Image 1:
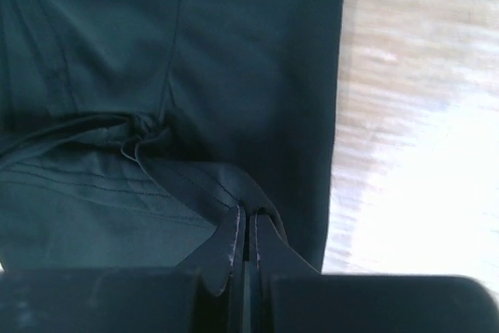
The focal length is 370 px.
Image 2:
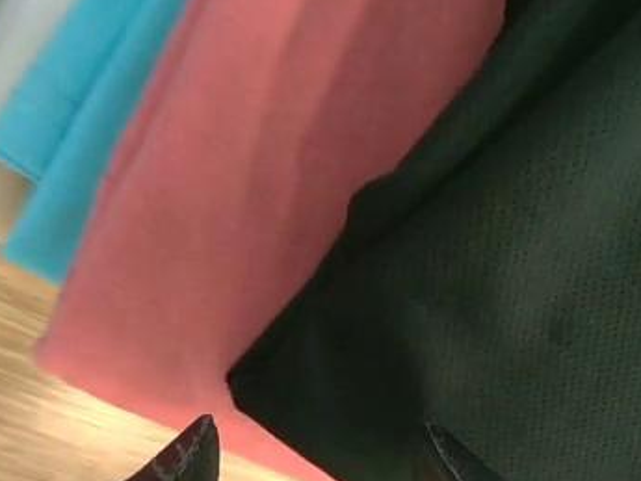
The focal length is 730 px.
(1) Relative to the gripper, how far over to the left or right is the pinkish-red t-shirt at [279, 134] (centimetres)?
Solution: Left by 0.8 centimetres
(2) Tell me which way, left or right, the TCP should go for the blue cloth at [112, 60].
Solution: Left
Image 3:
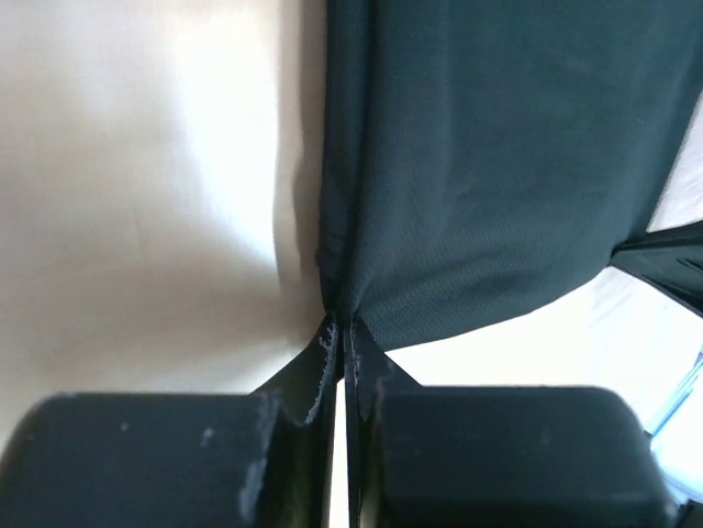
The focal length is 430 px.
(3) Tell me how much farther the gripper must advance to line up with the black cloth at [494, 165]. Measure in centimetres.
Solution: Approximately 6.1 centimetres
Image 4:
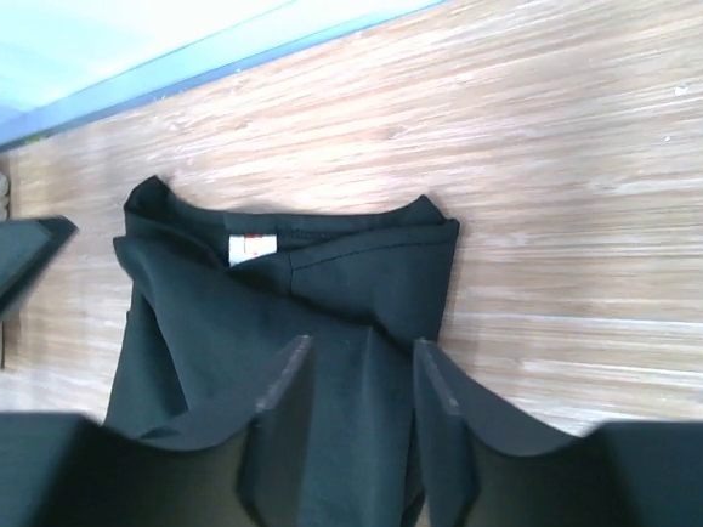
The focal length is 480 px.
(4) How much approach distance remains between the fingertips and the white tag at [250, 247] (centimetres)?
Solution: Approximately 10.5 centimetres
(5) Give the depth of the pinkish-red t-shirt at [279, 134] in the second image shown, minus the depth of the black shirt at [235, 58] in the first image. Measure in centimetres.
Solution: -3.4 centimetres
